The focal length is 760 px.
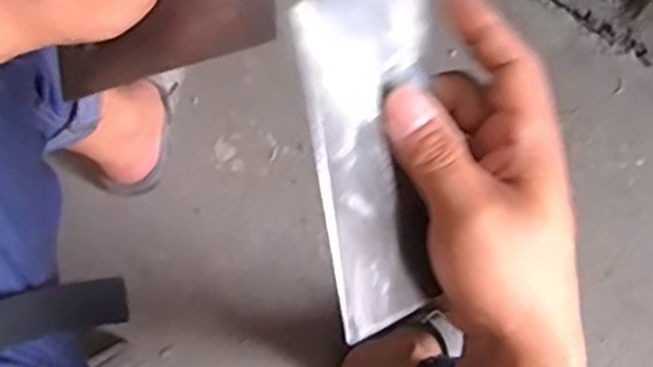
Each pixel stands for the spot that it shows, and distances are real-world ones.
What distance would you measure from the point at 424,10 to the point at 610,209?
1.915 feet

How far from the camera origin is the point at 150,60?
35.1 centimetres

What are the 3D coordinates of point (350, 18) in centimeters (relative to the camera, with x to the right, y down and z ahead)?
(0.9, -6.4, 29.2)

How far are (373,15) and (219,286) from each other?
2.024 ft

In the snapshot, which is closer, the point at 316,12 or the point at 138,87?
the point at 316,12

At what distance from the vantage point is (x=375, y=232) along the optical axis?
0.973ft

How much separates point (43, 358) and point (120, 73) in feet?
0.715

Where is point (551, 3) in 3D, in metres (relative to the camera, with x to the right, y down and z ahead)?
(0.272, -0.218, 0.897)

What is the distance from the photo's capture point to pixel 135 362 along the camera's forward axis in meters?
0.821

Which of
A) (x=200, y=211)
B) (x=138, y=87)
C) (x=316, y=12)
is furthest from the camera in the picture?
(x=200, y=211)

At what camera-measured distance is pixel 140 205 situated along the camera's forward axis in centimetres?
88.7

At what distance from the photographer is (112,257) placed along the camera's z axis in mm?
880

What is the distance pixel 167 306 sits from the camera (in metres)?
0.876

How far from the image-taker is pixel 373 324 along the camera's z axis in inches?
11.56

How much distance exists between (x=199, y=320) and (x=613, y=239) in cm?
46.9

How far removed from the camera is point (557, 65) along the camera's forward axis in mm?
862

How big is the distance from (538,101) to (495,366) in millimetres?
109

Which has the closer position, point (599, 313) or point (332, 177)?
point (332, 177)

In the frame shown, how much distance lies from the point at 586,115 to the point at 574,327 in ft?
1.946

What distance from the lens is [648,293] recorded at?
0.819 metres

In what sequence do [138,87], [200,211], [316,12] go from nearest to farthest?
[316,12] → [138,87] → [200,211]

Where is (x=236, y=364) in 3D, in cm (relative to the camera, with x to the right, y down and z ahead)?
(-9.8, 20.1, 86.3)
